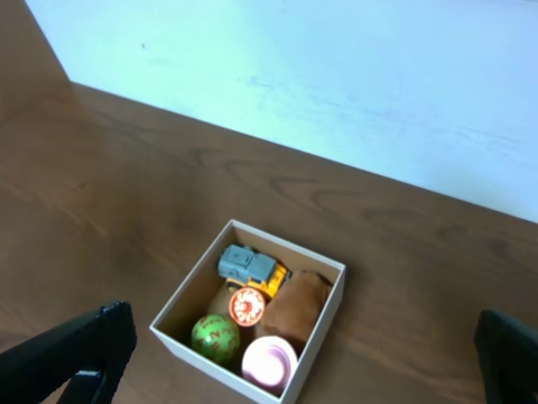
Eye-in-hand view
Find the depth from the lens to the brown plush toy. 0.471m
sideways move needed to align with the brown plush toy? 0.012m to the left
